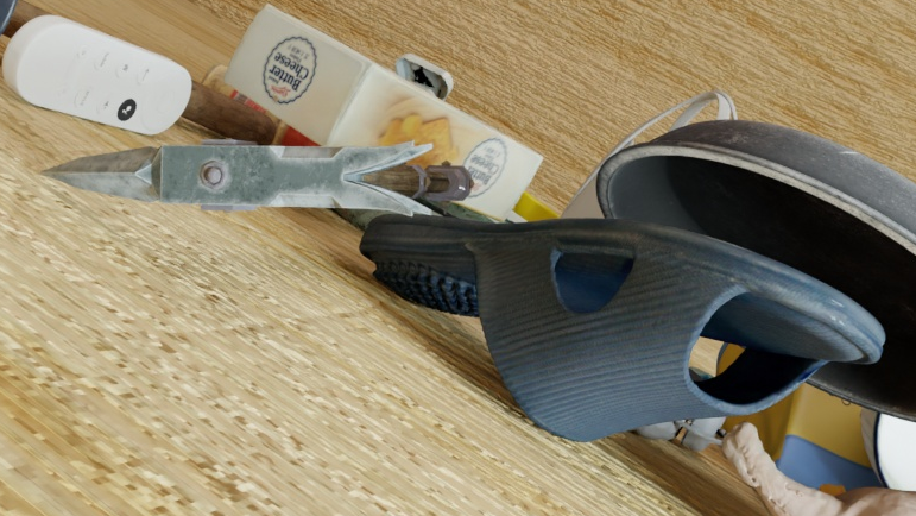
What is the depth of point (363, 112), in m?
0.682
